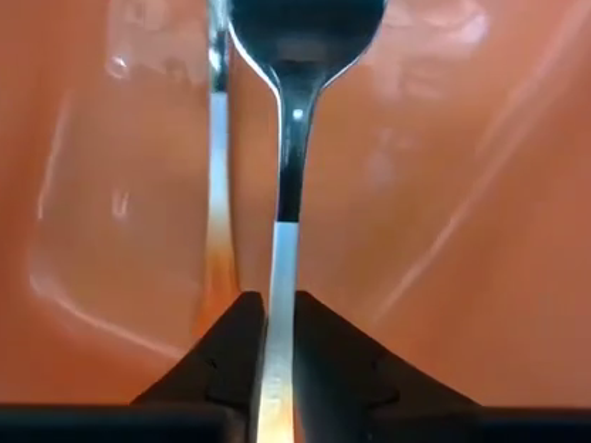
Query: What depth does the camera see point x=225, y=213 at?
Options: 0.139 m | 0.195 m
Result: 0.139 m
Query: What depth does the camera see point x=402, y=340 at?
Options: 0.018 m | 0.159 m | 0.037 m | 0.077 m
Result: 0.159 m
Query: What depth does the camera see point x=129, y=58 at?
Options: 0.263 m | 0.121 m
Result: 0.121 m
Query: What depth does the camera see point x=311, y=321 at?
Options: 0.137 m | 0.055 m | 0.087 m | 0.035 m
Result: 0.087 m
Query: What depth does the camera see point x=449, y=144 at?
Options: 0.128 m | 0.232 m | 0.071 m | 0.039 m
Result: 0.128 m
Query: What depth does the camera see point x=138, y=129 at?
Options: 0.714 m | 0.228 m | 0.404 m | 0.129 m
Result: 0.129 m
